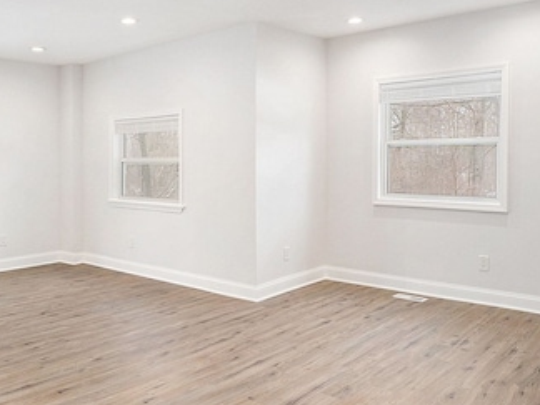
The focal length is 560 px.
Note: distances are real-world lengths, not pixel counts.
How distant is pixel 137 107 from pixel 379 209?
2.89m

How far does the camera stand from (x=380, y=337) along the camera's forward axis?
14.0 ft

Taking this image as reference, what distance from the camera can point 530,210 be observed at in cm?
493

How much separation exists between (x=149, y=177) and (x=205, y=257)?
131 cm

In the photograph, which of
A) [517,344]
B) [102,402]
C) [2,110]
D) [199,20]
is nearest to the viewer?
[102,402]

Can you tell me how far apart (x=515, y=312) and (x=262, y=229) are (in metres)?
2.23

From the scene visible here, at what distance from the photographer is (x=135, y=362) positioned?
367 cm

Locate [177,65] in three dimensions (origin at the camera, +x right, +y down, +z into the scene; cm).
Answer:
(-100, -147, 581)

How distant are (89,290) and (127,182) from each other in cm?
155

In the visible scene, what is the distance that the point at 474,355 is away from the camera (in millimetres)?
3943

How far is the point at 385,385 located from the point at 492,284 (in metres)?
2.19

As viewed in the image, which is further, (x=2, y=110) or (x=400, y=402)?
(x=2, y=110)

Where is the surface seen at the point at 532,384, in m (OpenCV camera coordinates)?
(1.49, 1.03, 3.49)

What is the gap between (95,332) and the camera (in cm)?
429

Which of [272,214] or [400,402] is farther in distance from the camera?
[272,214]

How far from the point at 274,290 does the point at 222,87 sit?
2.04 metres

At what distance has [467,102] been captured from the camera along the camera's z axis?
17.3 feet

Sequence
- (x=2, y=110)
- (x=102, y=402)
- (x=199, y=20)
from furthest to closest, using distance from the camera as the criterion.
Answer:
1. (x=2, y=110)
2. (x=199, y=20)
3. (x=102, y=402)

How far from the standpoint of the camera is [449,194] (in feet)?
17.9

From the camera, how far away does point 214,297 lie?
5376 mm

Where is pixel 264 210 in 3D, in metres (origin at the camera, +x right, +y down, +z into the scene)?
(-0.07, 0.07, 5.33)

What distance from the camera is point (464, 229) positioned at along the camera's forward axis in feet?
17.3

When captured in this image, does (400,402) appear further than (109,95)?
No
